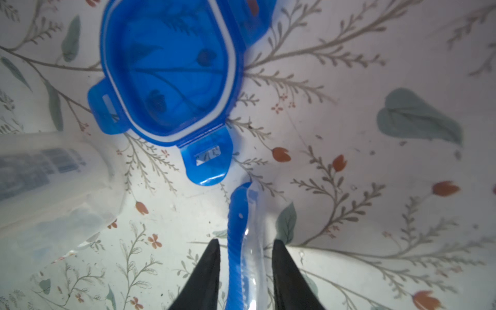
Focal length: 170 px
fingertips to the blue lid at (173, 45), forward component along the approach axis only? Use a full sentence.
Measured along the approach axis, the fingertips are short of the blue lid by 4.7 centimeters.
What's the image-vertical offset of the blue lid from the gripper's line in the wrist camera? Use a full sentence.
Viewed through the wrist-mounted camera, the blue lid is displaced vertically from the gripper's boresight by 9.4 centimeters up.
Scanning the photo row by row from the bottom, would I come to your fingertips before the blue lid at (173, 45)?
Yes.
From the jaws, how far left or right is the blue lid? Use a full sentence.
To line the gripper up with the blue lid, it needs to move 4.1 centimeters left.
